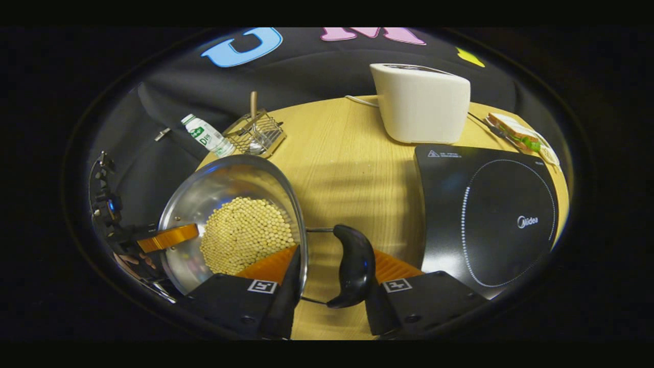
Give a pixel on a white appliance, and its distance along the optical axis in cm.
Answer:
(421, 105), 12.9 cm

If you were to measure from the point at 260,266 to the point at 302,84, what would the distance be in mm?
617

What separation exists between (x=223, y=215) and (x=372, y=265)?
23.2cm

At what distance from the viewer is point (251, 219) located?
0.649ft

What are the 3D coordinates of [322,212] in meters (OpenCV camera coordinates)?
(-0.007, 0.026, 0.214)

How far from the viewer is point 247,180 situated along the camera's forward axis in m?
0.194

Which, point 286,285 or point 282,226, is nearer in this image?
point 286,285

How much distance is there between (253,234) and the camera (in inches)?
7.35

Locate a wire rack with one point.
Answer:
(255, 134)

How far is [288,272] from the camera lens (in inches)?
3.65

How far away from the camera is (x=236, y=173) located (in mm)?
186

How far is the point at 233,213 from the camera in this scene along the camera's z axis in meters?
0.206

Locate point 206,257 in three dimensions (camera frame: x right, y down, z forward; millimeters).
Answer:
(-205, 119, 173)

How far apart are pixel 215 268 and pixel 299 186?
216 millimetres

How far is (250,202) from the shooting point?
20.9 centimetres

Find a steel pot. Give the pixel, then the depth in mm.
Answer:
(225,184), 199 mm

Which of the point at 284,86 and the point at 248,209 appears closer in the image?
the point at 248,209

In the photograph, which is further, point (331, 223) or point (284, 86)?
point (284, 86)

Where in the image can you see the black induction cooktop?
(490, 214)

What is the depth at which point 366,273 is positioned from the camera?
88 mm

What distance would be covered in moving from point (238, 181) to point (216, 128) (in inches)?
30.57

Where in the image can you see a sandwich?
(521,135)

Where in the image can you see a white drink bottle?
(207, 137)
